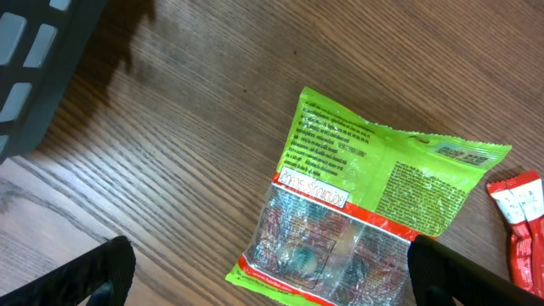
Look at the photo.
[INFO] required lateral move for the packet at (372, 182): right
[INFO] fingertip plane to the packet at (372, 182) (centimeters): 9
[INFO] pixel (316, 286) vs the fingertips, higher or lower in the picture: lower
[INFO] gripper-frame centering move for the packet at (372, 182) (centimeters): right by 7, then down by 3
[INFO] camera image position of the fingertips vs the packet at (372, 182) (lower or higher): lower
